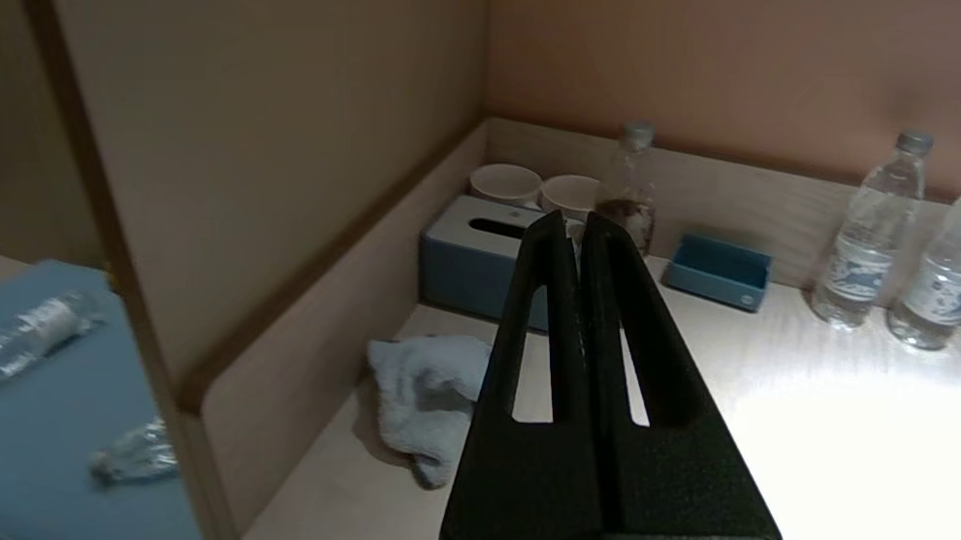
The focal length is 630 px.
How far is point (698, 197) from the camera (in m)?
0.769
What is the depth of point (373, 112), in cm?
54.2
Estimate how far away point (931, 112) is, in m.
0.664
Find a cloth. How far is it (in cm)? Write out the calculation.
Pixel: (430, 390)
Opposite edges: (429, 335), (429, 488)
Apparent span = 488 - 335 = 153 px
True span ~ 12.5 cm
Depth = focal length * true span / apparent span = 630 * 12.5 / 153 = 51.5 cm
